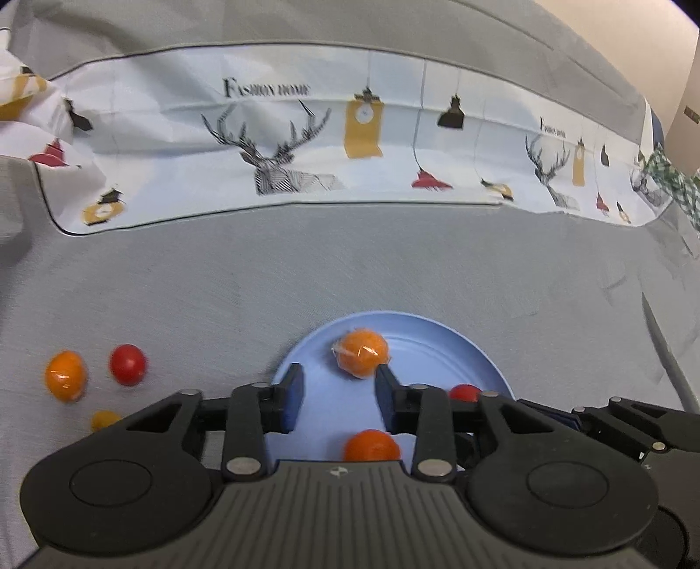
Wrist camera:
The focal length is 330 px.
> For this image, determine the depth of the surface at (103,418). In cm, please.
Around 16.5 cm
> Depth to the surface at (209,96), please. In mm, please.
Around 354 mm
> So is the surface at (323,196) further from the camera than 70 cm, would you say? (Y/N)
N
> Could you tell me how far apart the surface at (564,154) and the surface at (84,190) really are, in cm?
Around 95.2 cm
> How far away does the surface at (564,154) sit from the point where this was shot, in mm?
Around 608 mm
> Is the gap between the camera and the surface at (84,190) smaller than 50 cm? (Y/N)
Y
